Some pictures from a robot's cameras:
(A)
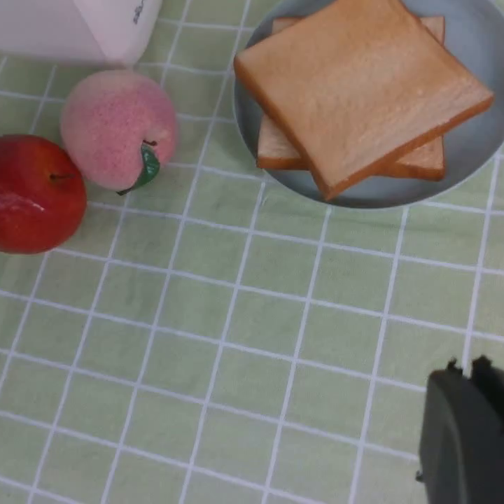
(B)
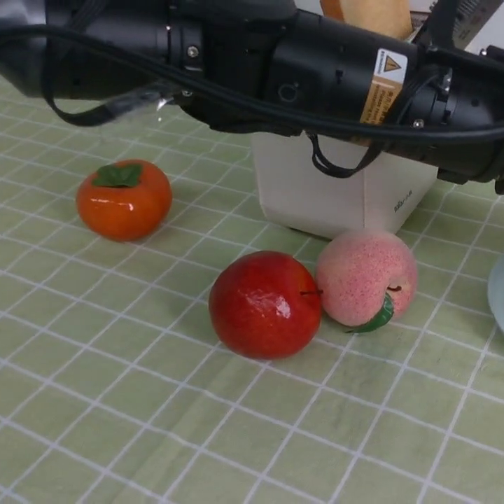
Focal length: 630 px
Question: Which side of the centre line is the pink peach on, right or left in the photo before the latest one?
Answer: left

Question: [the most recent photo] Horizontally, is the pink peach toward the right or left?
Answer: right

